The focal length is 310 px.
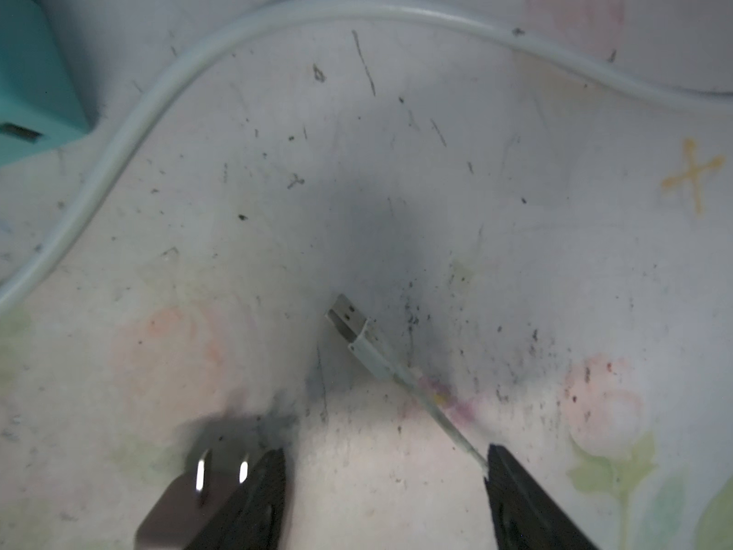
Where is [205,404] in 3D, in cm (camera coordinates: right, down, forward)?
(-5.7, 4.3, 11.0)

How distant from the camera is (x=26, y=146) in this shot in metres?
0.092

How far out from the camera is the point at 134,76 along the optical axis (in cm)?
9.9

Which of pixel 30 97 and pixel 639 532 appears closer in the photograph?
pixel 30 97

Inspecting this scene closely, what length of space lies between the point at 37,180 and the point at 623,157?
19.6 centimetres

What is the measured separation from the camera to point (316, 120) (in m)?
0.104

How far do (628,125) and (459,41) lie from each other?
6.7cm

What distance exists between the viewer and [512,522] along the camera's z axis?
0.075 m

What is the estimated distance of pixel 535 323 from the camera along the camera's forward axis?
0.374 feet

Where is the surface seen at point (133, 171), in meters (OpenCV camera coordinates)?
(-0.074, -0.030, 0.102)

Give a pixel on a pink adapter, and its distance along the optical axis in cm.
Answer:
[187, 504], 9.9 cm

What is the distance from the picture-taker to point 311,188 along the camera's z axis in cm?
10.6

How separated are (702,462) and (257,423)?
0.184 meters

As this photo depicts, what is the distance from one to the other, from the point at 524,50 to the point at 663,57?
0.168 ft

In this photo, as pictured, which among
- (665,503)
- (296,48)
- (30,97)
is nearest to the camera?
(30,97)

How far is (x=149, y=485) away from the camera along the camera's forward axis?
0.112 m

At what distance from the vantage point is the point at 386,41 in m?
0.102

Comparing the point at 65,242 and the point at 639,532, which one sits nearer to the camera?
the point at 65,242
